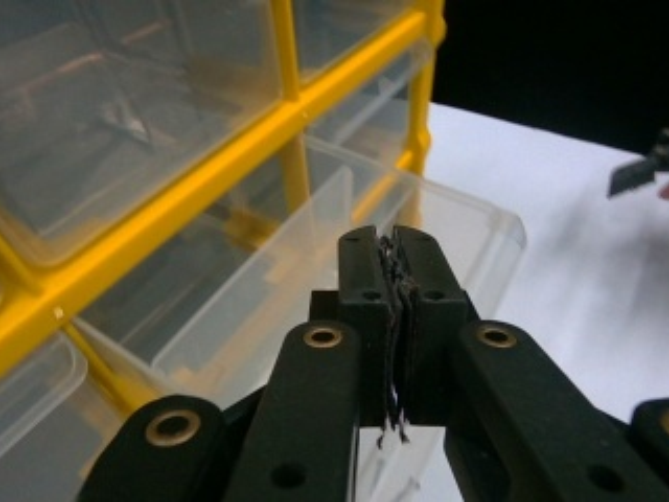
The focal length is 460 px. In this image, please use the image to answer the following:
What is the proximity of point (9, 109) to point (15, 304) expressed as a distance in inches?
1.99

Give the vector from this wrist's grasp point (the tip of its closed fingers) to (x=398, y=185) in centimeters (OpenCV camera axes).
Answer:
(1.5, -3.4, 7.2)

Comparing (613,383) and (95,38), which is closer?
(95,38)

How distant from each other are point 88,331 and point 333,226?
10.6 cm

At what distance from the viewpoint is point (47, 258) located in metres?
0.127

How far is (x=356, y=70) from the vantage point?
0.718 feet

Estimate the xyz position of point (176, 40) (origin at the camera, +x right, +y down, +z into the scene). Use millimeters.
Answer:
(-49, -65, 140)

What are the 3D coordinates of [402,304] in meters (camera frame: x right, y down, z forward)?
(0.013, 0.010, 0.087)

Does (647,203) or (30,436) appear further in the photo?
(647,203)

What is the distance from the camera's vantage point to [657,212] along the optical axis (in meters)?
0.443

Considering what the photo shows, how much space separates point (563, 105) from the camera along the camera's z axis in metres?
0.655

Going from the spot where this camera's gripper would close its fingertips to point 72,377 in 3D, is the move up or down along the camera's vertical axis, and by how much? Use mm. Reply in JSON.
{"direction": "down", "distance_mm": 30}

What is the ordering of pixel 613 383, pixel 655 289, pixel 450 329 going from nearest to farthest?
pixel 450 329
pixel 613 383
pixel 655 289

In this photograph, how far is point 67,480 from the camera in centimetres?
16.5

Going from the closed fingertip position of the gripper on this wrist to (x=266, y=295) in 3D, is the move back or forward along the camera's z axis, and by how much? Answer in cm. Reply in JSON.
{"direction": "forward", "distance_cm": 6.2}

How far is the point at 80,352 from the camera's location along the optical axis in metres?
0.140

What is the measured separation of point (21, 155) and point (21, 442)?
9.1 centimetres

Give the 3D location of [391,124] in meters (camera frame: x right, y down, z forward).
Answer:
(0.038, -0.083, 0.296)

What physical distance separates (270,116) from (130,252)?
3.15 inches

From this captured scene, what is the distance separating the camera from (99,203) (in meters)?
0.136

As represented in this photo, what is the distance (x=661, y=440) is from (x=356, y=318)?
4.6 centimetres

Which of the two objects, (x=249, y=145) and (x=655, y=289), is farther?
(x=655, y=289)

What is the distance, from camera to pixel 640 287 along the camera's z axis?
38.4 cm

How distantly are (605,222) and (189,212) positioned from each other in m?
0.421

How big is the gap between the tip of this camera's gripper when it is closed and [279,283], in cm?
7.5

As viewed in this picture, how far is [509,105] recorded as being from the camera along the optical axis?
0.700m

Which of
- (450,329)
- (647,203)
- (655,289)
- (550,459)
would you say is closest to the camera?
(550,459)
